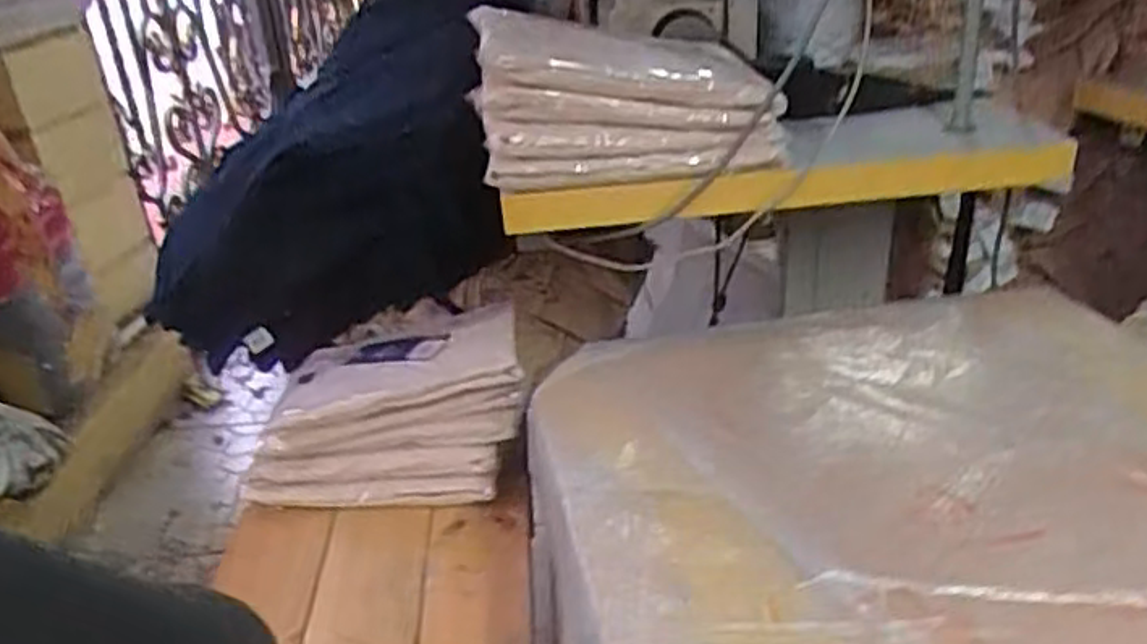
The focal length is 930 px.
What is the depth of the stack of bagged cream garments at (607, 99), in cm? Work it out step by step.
Opposite edges: (473, 99), (785, 99)
Physical size ≈ 28.4 cm
Size in pixels = 785 - 473 = 312 px
Distance = focal length × physical size / size in pixels = 930 × 28.4 / 312 = 84.7 cm
